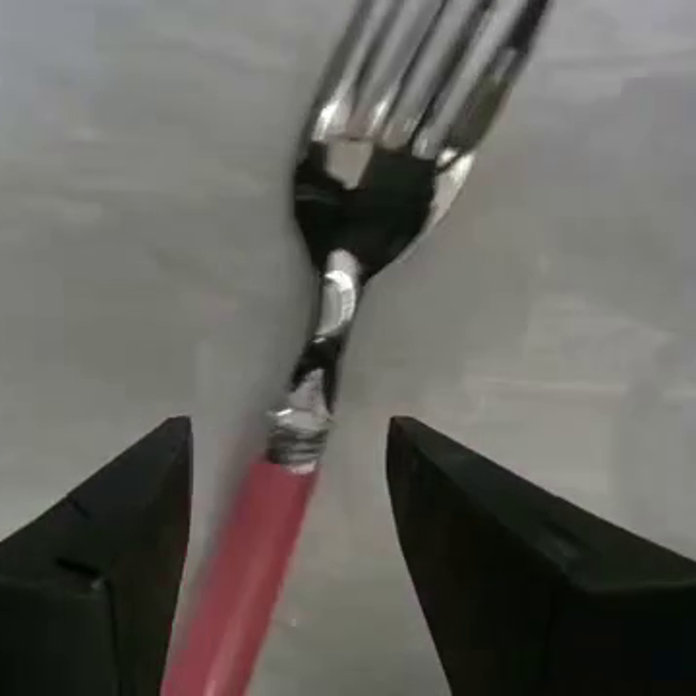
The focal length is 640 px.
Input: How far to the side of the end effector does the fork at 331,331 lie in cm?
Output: right by 0.6 centimetres
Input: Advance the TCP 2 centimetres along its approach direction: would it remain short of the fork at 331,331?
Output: yes
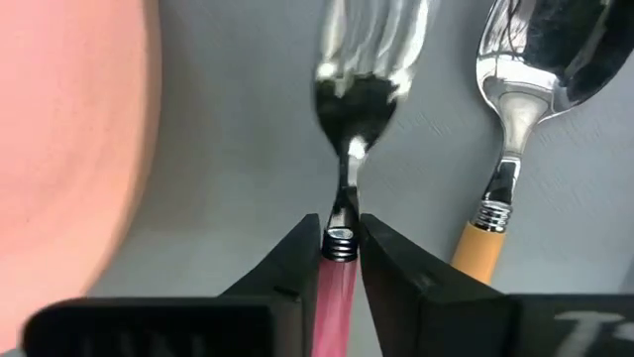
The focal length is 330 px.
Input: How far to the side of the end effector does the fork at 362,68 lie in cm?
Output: right by 0.3 centimetres
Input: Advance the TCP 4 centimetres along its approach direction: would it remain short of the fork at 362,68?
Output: no
